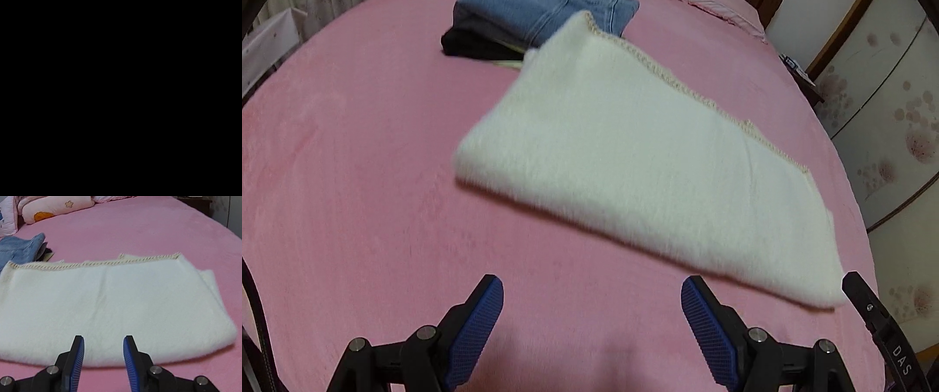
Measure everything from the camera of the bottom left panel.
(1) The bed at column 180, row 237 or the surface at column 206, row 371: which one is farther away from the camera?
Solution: the bed at column 180, row 237
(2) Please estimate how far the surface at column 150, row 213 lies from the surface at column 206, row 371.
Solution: 85.2 centimeters
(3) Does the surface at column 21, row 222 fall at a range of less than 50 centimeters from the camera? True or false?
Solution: false
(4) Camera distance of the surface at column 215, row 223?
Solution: 66.9 centimeters
